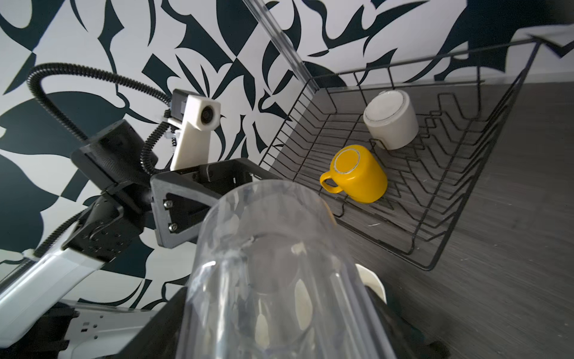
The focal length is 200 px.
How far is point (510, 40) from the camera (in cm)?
35.9
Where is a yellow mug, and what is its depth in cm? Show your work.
Pixel: (357, 175)
Edge pixels: (332, 160), (383, 194)
Span in the image = sqrt((383 - 332)^2 + (194 - 160)^2) = 61 px
Real span ≈ 11.5 cm
Distance from the camera = focal length * real span / span in the image = 200 * 11.5 / 61 = 37.7 cm
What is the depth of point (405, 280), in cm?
34.0
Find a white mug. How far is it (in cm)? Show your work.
Pixel: (389, 117)
Edge pixels: (379, 94), (404, 145)
Span in the image = sqrt((404 - 379)^2 + (145 - 94)^2) = 57 px
Real span ≈ 10.9 cm
Distance from the camera = focal length * real span / span in the image = 200 * 10.9 / 57 = 38.2 cm
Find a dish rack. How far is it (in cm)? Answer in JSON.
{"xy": [433, 170], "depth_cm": 38.4}
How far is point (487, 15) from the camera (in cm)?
35.5
